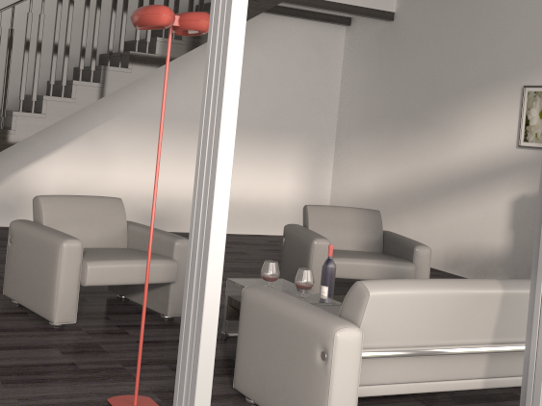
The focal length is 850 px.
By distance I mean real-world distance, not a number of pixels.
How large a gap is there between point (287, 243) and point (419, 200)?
9.57 ft

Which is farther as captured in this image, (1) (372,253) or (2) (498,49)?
(2) (498,49)

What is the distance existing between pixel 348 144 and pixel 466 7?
8.10 feet

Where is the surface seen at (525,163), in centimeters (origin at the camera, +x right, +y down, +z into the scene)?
(236, -38, 809)

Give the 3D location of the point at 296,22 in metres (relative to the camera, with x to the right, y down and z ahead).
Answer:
(0.32, -2.22, 10.39)

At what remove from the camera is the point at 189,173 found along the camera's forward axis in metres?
9.93

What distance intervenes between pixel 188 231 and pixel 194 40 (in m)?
2.41

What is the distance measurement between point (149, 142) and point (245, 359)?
5.84 metres

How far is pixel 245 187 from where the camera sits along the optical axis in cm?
1031

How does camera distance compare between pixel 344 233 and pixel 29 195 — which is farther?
pixel 29 195

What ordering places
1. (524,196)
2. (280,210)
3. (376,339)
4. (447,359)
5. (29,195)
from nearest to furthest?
(376,339)
(447,359)
(524,196)
(29,195)
(280,210)

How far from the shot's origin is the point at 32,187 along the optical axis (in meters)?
9.07

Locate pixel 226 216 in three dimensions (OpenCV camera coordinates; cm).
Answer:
(-14, 4, 267)

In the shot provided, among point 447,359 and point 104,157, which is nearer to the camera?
point 447,359

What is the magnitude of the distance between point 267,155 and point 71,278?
5.54m

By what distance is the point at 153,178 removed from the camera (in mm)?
9724

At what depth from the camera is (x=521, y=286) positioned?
13.1 feet

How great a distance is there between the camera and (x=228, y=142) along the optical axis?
8.65 feet

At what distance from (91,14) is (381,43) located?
3415mm

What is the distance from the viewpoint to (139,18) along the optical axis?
365cm

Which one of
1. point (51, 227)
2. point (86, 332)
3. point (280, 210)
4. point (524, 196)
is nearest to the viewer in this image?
point (86, 332)

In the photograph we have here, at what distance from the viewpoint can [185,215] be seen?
32.7 feet

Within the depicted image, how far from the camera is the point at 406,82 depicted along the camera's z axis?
9.64 metres
